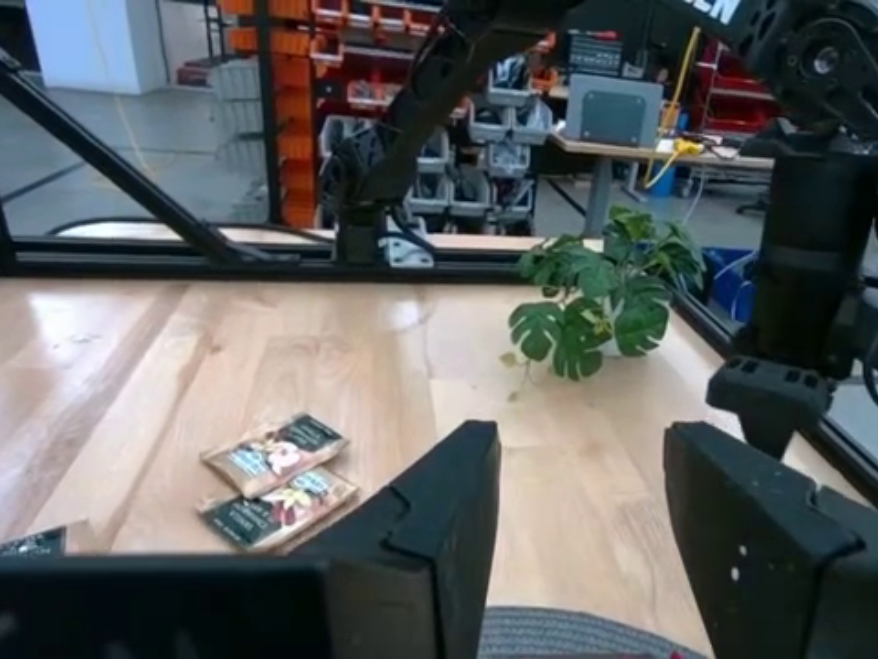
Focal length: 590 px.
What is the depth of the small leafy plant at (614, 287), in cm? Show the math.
Physical size ≈ 19.3 cm
Endpoints: (512, 340), (695, 247)
Size in the image = √((695 − 512)² + (340 − 247)²) = 205 px
Distance = focal length × physical size / size in the image = 590 × 19.3 / 205 = 55.5 cm
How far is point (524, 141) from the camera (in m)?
2.179
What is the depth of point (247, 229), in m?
0.765
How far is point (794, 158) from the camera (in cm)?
31.9
